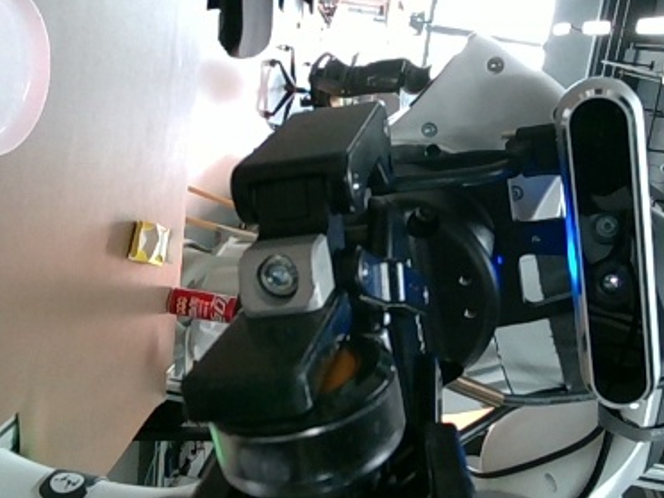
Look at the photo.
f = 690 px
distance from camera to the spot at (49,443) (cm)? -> ~110.8 centimetres
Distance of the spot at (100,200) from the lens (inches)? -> ~44.3 inches
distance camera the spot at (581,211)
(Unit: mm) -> ~193 millimetres
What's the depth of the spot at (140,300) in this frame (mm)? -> ~1377 millimetres
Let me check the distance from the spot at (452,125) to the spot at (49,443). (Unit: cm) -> ~103.7 centimetres
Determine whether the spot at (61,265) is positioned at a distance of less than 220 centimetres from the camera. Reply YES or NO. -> YES
